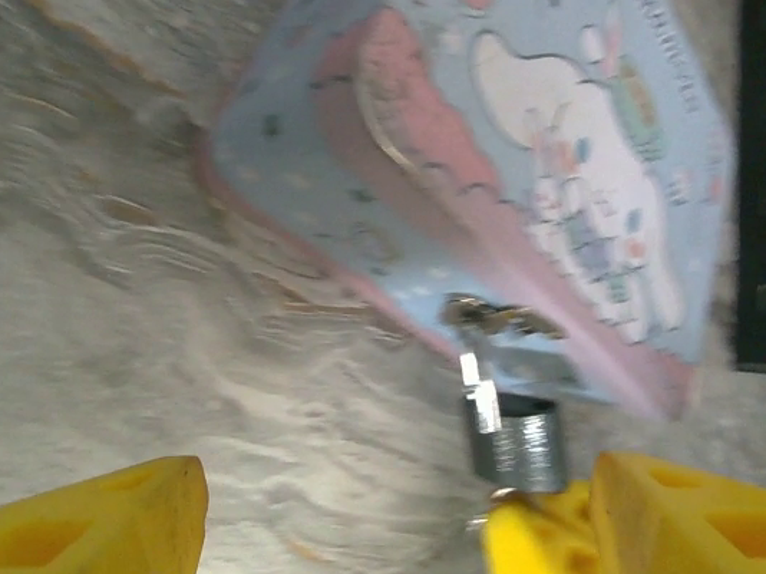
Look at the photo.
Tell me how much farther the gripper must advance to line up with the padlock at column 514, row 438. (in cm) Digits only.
6.4
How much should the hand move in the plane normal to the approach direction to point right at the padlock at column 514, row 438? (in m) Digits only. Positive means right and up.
0.036, -0.047
